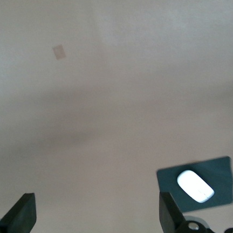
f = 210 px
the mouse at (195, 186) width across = 55 mm
